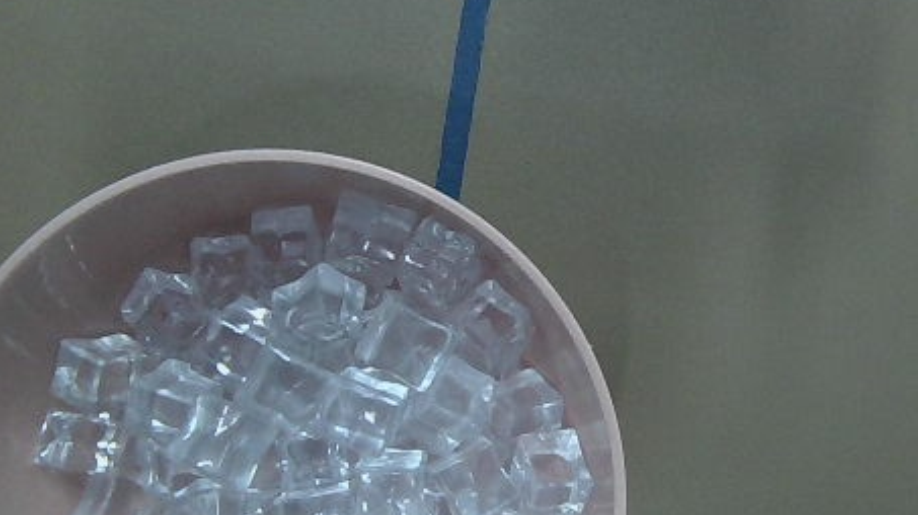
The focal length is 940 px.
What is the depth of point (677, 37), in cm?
36.5
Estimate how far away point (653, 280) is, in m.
0.368
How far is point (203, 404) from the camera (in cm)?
31.0
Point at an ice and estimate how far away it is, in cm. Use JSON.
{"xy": [94, 374], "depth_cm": 31.0}
